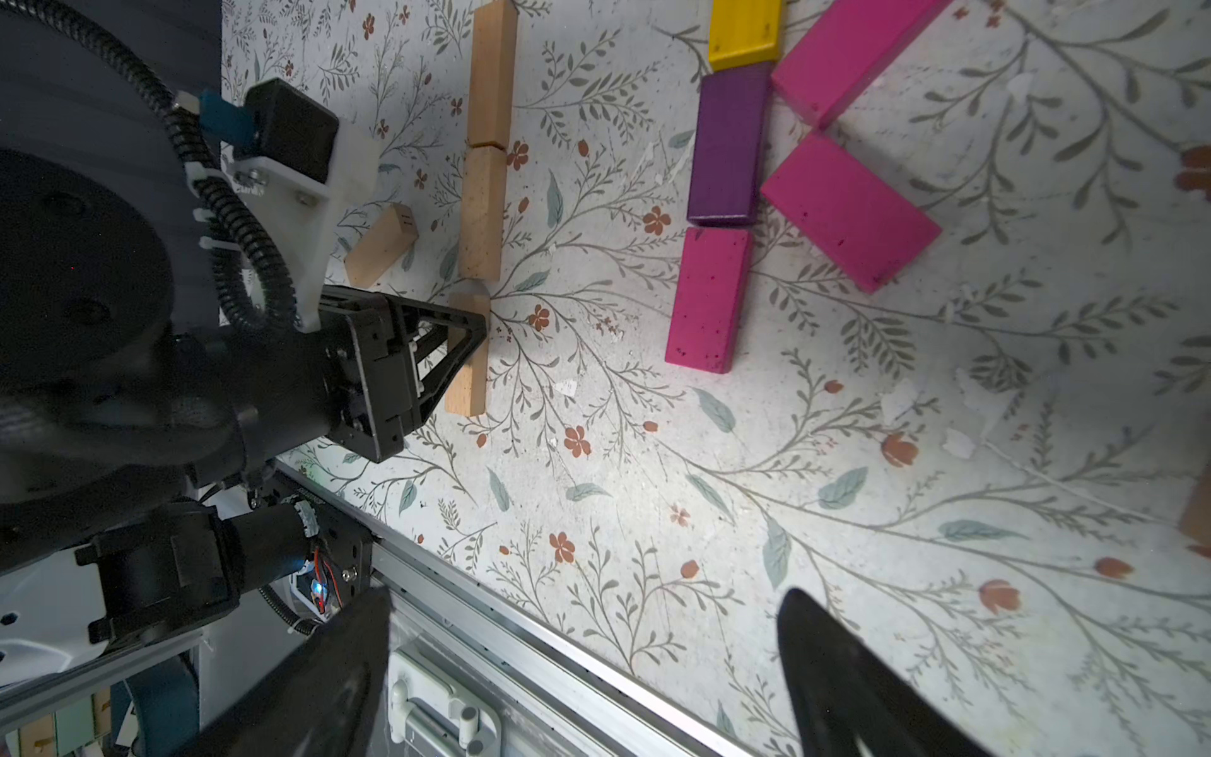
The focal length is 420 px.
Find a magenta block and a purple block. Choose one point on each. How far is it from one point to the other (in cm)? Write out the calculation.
Magenta block: pixel (704, 324), depth ~ 19.5 cm
Purple block: pixel (725, 177), depth ~ 18.8 cm
Gap in the image plane ~ 6.0 cm
Depth gap = 19.5 - 18.8 = 0.7 cm
Straight-line distance = sqrt(gap in the image plane**2 + depth gap**2) = sqrt(6.0**2 + 0.7**2) = 6.0 cm
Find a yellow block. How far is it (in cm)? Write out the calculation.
Position in the image: (759, 45)
Edge pixels: (709, 35), (779, 35)
Size in pixels = 779 - 709 = 70 px
Real size ~ 2.9 cm
Distance = focal length * real size / size in pixels = 420 * 2.9 / 70 = 17.4 cm
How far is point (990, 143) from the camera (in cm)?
15.3
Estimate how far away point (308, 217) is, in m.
0.179
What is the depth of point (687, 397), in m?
0.216
